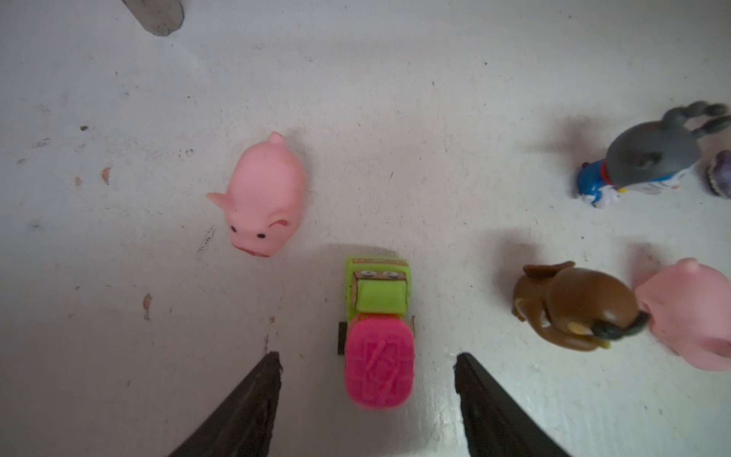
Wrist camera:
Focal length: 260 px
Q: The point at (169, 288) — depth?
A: 11.7 cm.
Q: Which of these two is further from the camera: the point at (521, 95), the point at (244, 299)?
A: The point at (521, 95).
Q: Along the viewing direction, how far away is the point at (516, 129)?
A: 14.4 cm.
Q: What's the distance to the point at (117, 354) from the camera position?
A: 11.1 cm.
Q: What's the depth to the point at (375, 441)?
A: 11.3 cm.
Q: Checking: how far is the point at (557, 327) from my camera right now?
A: 10.1 cm.
